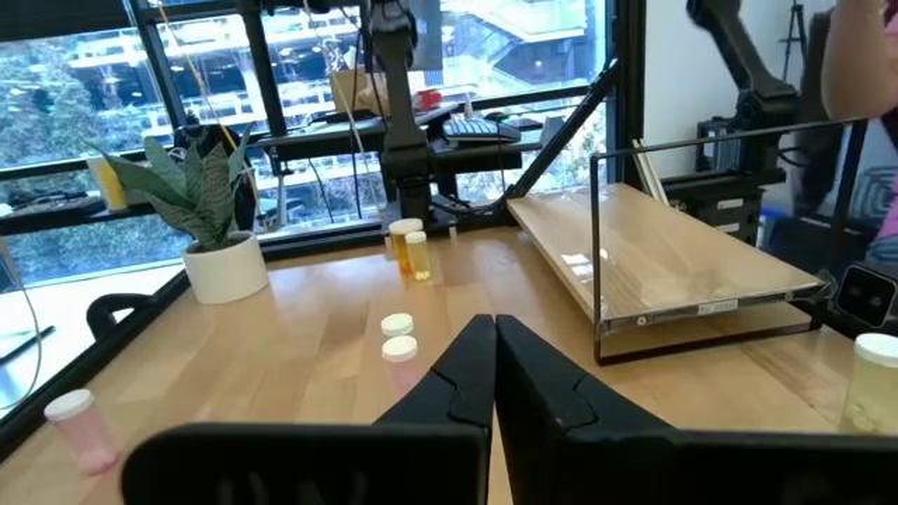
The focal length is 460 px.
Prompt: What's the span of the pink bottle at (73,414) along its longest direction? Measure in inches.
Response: 2.5

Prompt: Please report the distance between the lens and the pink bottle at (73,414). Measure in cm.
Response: 32.2

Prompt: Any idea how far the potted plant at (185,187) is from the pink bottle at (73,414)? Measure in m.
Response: 0.322

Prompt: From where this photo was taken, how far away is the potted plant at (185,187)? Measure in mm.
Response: 565

